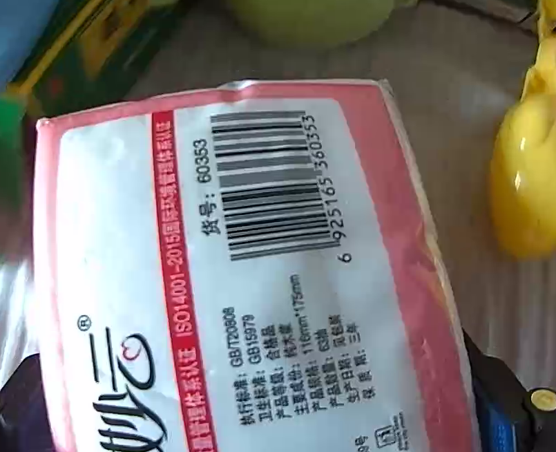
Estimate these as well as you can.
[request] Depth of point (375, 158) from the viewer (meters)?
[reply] roughly 0.088 meters
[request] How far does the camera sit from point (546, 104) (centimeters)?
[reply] roughly 10.8 centimeters
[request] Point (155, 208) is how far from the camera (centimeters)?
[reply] roughly 7.8 centimeters
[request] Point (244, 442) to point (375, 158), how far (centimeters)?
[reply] roughly 6.1 centimeters
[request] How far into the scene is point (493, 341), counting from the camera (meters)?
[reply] roughly 0.130 meters
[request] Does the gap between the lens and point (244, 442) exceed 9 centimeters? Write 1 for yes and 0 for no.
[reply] 0
